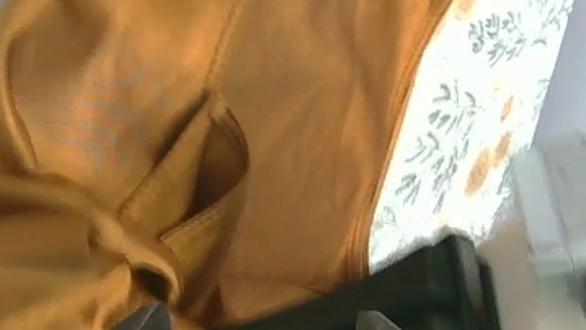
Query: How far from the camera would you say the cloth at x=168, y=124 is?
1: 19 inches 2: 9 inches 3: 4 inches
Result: 2
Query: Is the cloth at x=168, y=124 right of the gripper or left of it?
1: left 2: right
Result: 1
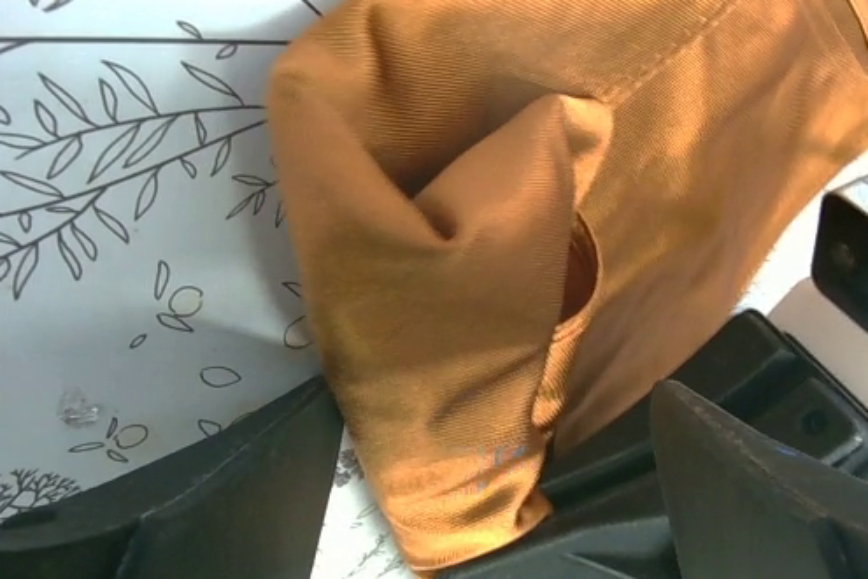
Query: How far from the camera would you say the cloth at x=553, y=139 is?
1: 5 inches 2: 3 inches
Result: 1
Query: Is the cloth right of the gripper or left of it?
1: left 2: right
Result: 2
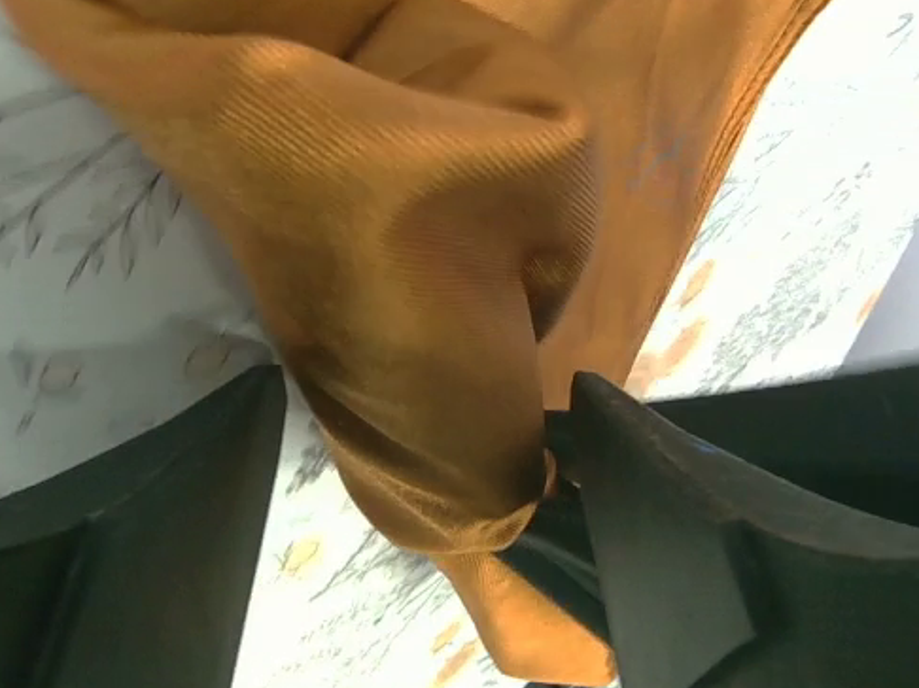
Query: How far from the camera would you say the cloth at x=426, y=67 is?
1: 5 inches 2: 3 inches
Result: 1
